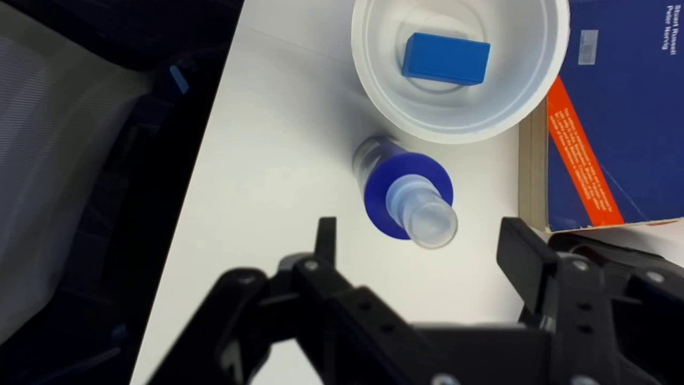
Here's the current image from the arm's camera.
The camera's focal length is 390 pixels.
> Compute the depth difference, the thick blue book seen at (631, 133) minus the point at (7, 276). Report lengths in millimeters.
roughly -153 millimetres
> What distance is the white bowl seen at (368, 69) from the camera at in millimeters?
roughly 286 millimetres
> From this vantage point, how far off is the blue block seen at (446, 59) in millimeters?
roughly 304 millimetres
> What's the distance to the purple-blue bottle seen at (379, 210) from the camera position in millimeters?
roughly 226 millimetres
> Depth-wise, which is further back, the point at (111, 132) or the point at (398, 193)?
the point at (111, 132)
